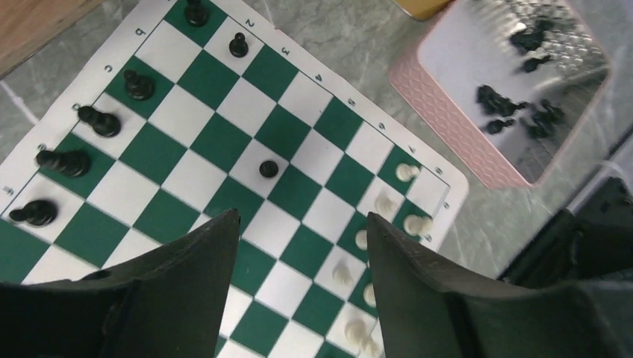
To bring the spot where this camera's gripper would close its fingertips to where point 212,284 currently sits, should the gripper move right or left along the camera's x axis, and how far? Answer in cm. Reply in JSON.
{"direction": "left", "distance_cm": 3.0}

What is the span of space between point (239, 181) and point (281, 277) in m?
0.09

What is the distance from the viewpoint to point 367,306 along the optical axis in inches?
11.57

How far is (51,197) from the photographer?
230 millimetres

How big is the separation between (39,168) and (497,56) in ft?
1.41

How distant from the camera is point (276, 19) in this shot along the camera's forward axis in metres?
0.28

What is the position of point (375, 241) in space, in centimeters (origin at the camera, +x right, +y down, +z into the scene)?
(2.4, 2.4, 12.8)

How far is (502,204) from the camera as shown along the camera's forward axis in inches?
13.49

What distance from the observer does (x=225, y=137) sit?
26.5 cm

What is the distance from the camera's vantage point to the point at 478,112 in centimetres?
33.5

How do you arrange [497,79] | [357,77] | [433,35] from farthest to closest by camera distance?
[497,79]
[433,35]
[357,77]

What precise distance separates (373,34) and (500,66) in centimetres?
15.1

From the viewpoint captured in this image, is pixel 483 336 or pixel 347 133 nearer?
pixel 483 336

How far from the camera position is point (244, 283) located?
265mm

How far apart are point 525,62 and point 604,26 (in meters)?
0.15

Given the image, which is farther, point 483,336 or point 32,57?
point 32,57

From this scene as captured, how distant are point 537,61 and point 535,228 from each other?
0.600 feet

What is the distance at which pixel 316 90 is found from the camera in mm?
287

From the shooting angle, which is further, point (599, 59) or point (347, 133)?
point (599, 59)

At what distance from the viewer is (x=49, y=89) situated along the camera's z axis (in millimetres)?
233

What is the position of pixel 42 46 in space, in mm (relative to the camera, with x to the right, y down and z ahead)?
(-199, -98, 232)

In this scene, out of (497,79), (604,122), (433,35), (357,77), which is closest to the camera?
(357,77)

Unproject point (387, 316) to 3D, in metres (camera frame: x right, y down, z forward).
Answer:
(0.024, 0.046, 0.108)

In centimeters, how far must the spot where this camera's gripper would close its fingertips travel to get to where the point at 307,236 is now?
13.5

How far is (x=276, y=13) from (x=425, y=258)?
263 mm

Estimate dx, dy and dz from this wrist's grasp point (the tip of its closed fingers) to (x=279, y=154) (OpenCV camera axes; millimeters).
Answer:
(-25, -40, 127)

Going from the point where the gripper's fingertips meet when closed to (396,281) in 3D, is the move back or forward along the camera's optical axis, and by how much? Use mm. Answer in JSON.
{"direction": "back", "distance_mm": 53}
